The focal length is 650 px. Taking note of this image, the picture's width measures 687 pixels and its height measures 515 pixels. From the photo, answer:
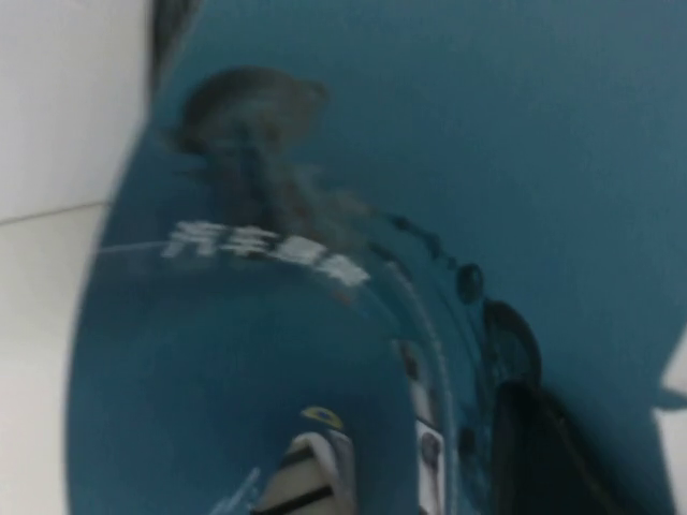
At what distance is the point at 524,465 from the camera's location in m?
0.081

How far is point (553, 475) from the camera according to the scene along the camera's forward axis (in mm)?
79

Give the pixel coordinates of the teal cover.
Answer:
(322, 215)

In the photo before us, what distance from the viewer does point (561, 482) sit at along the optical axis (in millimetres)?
77

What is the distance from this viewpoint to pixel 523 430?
0.299ft

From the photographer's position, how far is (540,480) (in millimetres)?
78
